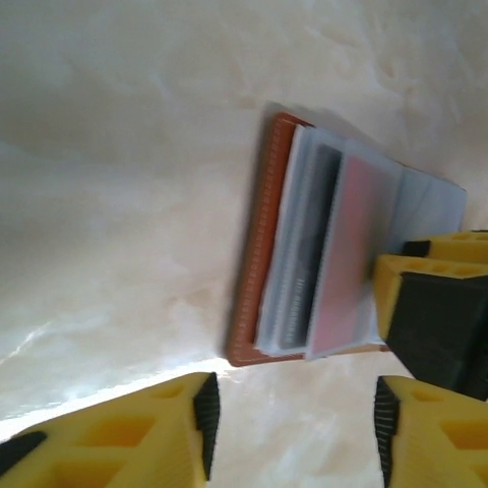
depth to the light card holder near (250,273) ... 15.8 cm
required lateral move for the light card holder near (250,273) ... left
